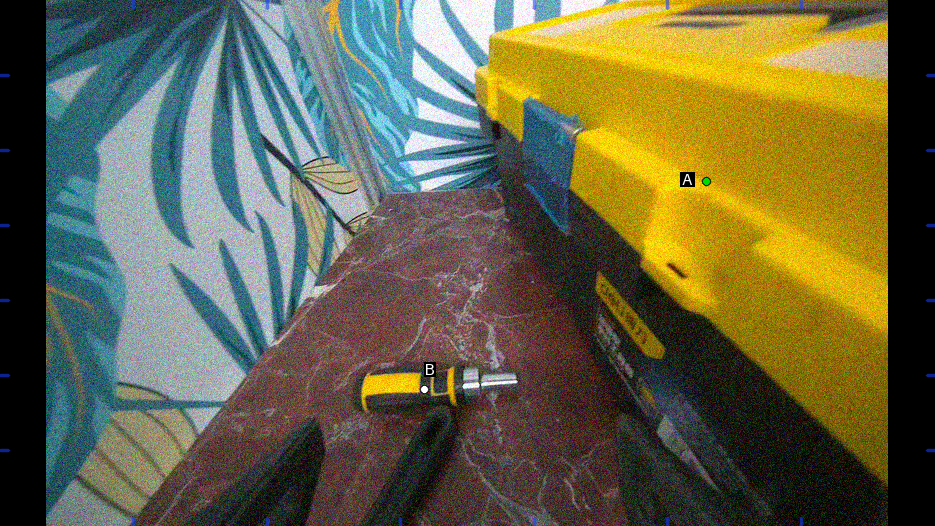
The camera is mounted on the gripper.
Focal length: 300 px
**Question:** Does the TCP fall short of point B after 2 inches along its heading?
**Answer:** Yes

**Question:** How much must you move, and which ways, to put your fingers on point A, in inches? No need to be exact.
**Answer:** Right by 3 inches, then up by 3 inches, then forward by 1 inch

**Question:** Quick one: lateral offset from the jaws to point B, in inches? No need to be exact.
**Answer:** Left by 1 inch

